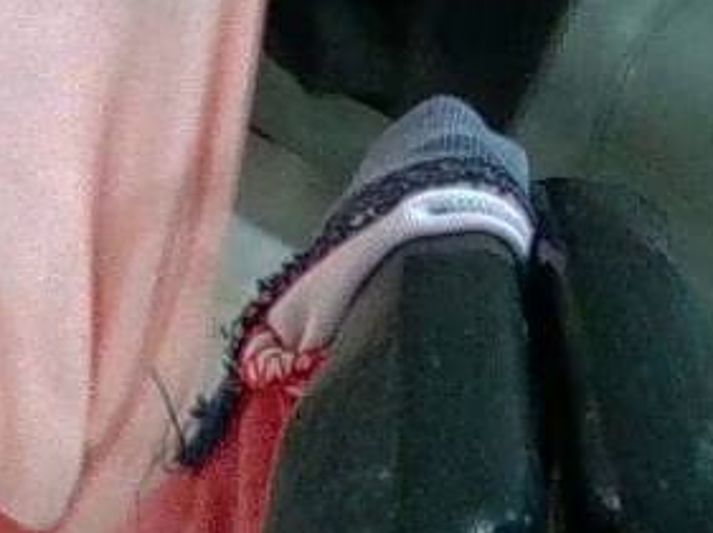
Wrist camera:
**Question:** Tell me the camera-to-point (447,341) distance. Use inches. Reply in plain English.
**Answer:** Roughly 2.7 inches from the viewpoint.

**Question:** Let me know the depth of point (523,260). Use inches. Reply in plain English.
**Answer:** Around 3.2 inches.

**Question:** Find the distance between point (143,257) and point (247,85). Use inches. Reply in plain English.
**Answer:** Roughly 3.6 inches in a straight line.

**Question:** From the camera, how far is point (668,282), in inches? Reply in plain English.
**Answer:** 2.9 inches, roughly.

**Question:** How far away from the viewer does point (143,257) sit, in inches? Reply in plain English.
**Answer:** 17.7 inches, roughly.

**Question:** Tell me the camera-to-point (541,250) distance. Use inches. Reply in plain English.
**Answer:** Its depth is about 3.2 inches.

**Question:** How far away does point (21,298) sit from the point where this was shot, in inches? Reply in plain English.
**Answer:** About 17.8 inches from the camera.

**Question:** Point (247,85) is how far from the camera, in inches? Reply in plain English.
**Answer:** Approximately 16.1 inches.

